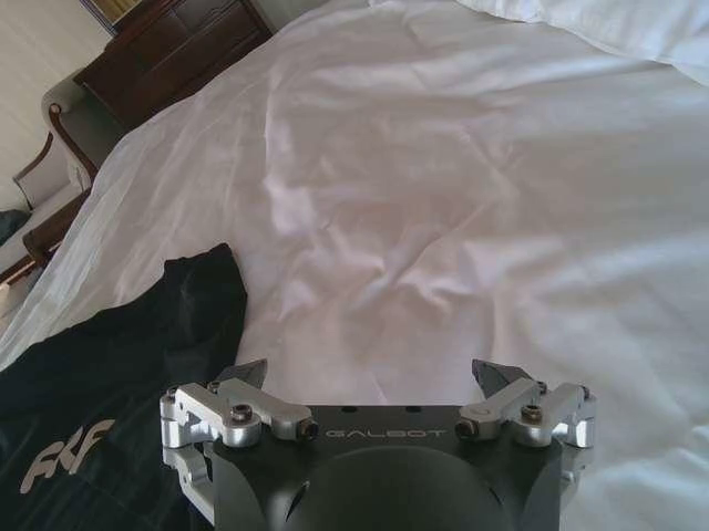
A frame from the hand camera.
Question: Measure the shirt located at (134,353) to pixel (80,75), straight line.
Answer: ~285.9 cm.

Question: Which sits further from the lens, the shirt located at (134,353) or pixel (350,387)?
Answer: The shirt located at (134,353).

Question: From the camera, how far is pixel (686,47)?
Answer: ~28.2 cm.

